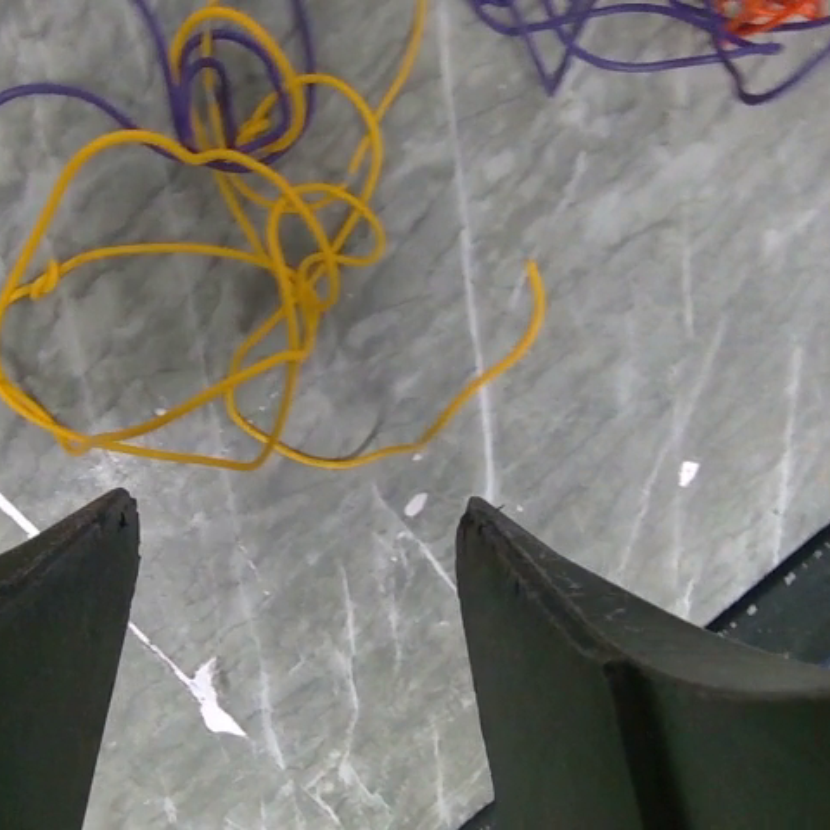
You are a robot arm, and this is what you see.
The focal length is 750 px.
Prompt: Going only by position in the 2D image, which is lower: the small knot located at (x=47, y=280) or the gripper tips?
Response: the gripper tips

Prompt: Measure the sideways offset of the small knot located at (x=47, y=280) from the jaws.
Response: 0.058 meters to the left

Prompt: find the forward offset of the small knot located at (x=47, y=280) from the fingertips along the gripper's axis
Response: about 0.049 meters

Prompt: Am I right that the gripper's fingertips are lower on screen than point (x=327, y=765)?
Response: no

